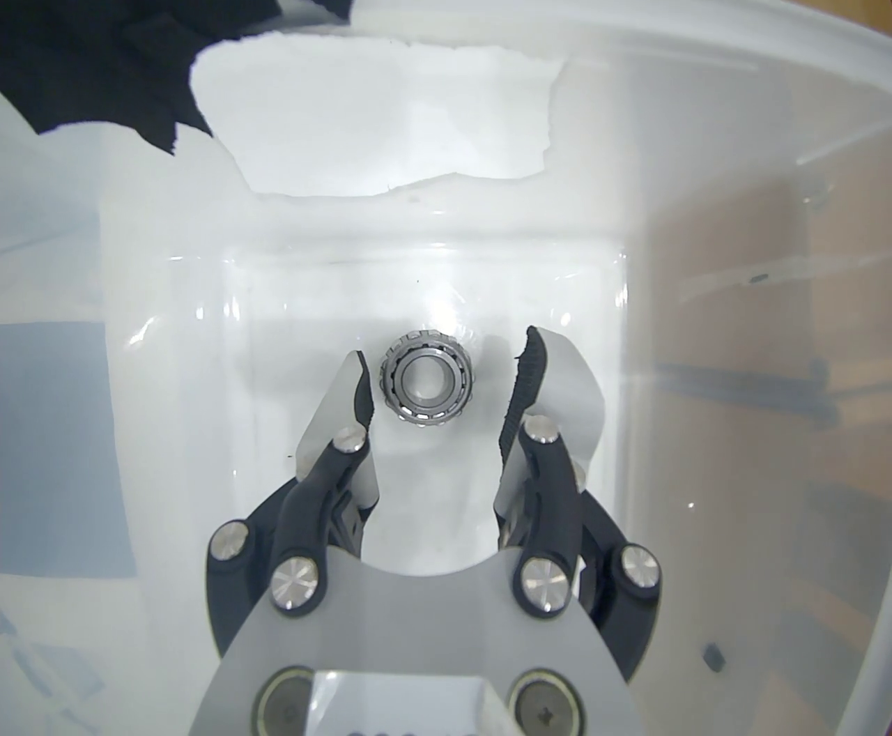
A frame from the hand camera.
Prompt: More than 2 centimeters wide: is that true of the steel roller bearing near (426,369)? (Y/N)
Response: Y

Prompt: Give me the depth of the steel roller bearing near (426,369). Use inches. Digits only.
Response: 5.2

